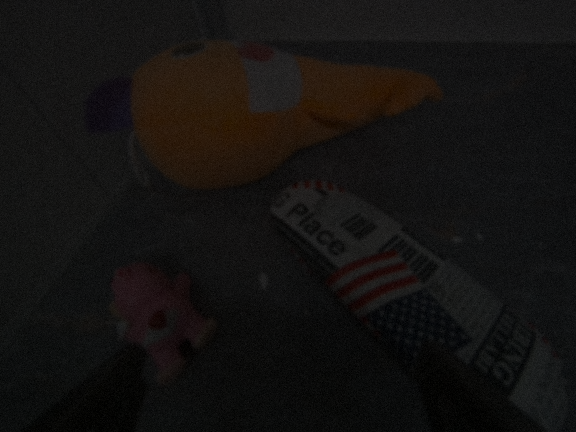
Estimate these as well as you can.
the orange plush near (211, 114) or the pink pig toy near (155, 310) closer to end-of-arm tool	the pink pig toy
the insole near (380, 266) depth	0.14 metres
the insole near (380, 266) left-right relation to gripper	right
